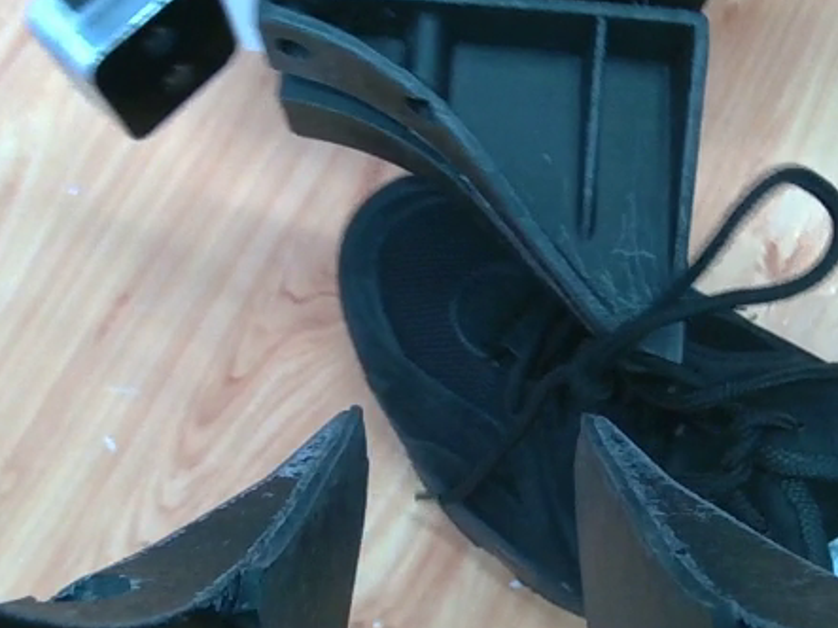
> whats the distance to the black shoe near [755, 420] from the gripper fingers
about 6.9 cm
